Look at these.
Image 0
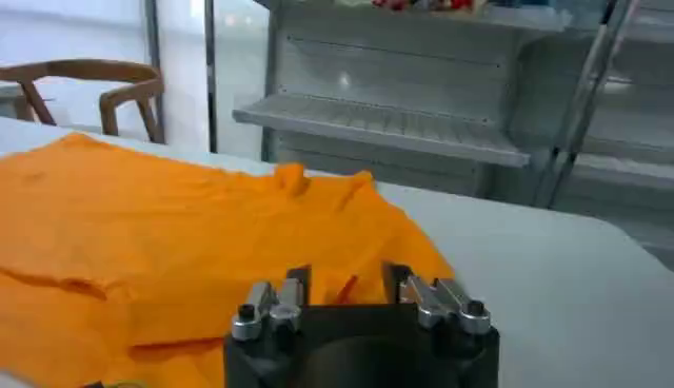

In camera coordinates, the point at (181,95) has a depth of 178.5 cm.
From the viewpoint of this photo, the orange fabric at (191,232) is 33.3 cm away.
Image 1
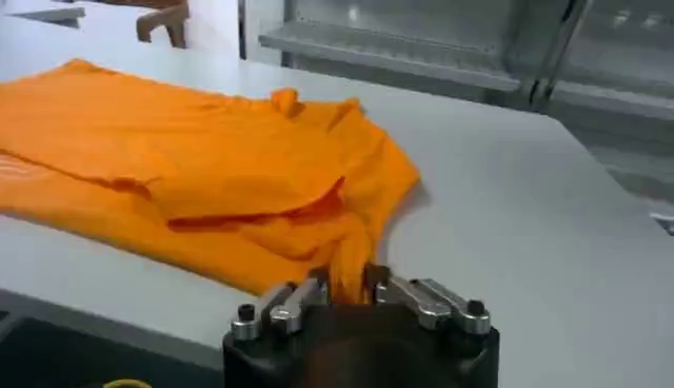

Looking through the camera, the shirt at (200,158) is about 36.3 cm away.
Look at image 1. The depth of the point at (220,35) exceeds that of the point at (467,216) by 152.8 cm.
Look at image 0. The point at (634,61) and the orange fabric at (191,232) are 139.6 cm apart.
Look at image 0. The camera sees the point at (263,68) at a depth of 140.8 cm.
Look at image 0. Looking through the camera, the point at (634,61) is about 109.4 cm away.
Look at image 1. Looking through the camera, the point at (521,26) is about 130.2 cm away.
